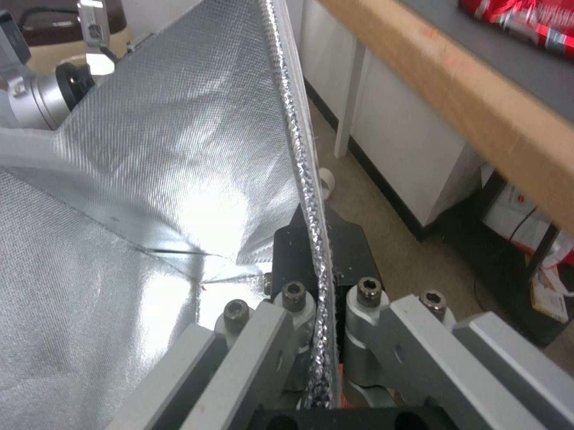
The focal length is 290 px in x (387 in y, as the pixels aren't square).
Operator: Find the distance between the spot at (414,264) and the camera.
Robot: Approximately 100.5 cm
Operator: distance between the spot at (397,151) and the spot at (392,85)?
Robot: Approximately 17.8 cm
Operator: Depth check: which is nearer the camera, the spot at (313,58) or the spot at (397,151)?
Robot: The spot at (397,151)
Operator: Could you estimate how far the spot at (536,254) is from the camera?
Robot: Approximately 82.8 cm
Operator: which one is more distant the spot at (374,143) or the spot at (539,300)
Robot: The spot at (374,143)
